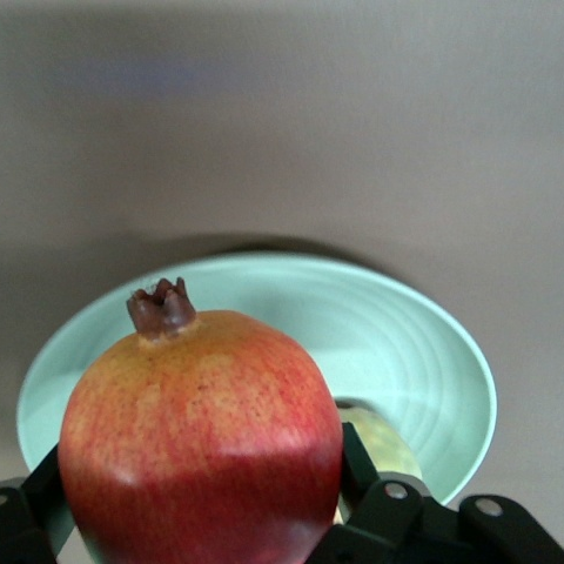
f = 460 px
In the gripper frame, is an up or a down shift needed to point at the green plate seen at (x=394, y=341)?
up

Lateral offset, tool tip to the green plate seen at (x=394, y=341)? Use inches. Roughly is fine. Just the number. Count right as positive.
+3

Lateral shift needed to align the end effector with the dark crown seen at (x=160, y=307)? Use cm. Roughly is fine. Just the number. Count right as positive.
-1

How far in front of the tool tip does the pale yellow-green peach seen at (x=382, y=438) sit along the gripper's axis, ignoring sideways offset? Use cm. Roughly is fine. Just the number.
5

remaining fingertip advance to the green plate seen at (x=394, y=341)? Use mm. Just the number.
45

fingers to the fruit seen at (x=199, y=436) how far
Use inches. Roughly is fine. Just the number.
3

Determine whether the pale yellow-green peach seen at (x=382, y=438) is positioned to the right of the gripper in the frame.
Yes.

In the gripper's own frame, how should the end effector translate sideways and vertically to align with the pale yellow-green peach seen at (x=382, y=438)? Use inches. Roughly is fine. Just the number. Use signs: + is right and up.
(+3, -1)

